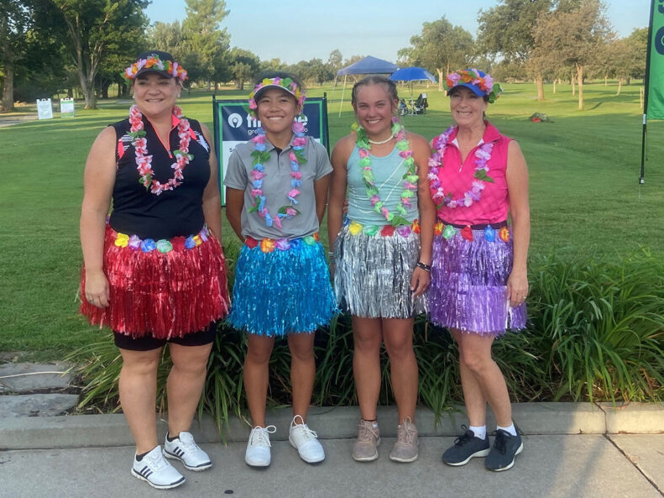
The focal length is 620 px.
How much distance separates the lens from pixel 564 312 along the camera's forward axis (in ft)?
11.9

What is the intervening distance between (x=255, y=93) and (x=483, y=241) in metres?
1.25

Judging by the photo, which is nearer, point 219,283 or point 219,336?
point 219,283

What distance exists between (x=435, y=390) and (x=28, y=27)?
173ft

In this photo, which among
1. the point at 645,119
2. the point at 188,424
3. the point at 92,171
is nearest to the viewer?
the point at 92,171

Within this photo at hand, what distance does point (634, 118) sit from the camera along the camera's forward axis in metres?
29.5

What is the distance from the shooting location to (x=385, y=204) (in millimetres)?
2945

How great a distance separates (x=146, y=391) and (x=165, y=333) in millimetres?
330

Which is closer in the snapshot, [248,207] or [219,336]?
[248,207]

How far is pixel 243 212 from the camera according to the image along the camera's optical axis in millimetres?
3038

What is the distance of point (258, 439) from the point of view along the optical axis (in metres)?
3.09

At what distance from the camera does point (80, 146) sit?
64.4ft

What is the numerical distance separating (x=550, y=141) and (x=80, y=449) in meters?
18.6

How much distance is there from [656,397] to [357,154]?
7.16 feet

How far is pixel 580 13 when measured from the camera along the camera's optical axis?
40.0 m

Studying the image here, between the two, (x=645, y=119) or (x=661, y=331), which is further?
(x=645, y=119)

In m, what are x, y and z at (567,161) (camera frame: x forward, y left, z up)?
(14.65, -5.57, 2.07)

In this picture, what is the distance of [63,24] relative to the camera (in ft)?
159

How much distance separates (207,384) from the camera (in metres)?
3.39

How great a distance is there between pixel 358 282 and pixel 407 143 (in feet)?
2.32

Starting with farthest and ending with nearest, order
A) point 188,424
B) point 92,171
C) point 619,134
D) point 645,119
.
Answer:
point 619,134, point 645,119, point 188,424, point 92,171

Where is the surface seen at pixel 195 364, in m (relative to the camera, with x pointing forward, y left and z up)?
(2.97, 0.66, -0.56)

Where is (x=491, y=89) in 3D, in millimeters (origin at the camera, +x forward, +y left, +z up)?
(2800, -722, 722)
